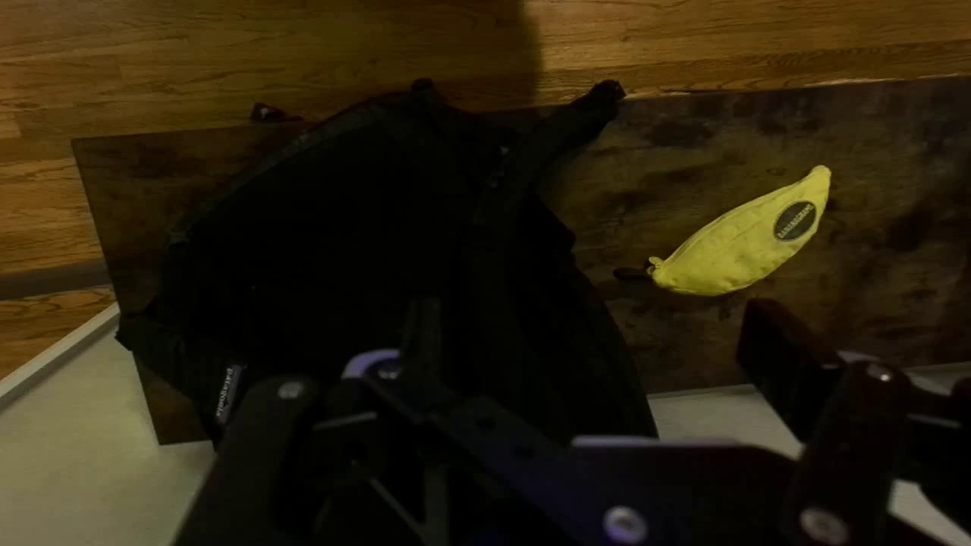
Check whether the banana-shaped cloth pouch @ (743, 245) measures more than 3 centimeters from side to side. Yes.
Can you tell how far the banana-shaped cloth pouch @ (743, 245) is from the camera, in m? Its depth is about 0.582 meters.
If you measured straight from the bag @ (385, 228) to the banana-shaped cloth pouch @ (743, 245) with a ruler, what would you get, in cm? Best guess: 36.8 centimeters.
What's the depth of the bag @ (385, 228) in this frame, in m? I'd estimate 0.513 meters.
